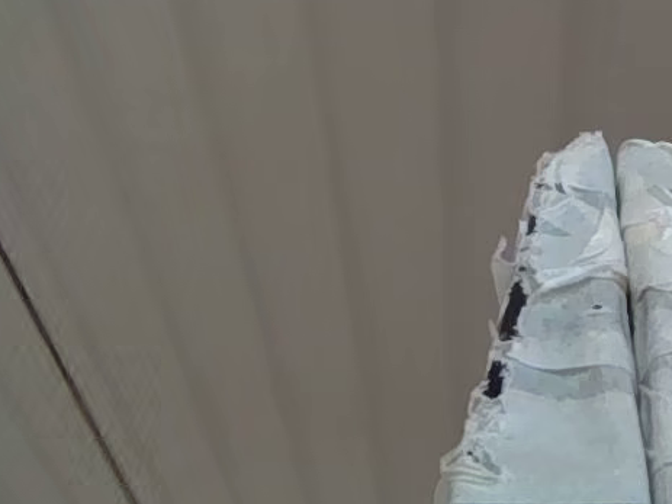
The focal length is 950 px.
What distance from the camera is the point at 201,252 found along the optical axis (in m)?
0.422

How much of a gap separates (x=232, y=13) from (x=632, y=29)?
0.135 m

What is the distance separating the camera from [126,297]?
453 mm

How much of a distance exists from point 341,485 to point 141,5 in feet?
1.018

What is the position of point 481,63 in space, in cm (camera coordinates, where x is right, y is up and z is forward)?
(5.1, 6.6, 32.6)

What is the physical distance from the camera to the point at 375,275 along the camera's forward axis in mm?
416

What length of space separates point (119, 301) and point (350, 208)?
129 mm

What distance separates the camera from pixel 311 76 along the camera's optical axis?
343 millimetres

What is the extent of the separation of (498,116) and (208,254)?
0.482ft

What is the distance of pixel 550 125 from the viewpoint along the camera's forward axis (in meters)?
0.340

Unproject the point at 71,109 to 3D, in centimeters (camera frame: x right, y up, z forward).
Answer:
(-9.4, 5.3, 37.6)

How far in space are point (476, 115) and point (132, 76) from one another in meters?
0.124

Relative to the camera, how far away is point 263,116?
1.188 feet

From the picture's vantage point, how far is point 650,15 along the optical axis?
11.78 inches

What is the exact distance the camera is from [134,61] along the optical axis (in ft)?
1.161

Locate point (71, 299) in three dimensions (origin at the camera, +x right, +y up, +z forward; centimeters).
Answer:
(-11.5, -2.1, 46.1)

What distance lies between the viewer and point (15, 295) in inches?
18.34

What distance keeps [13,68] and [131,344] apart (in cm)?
15.9
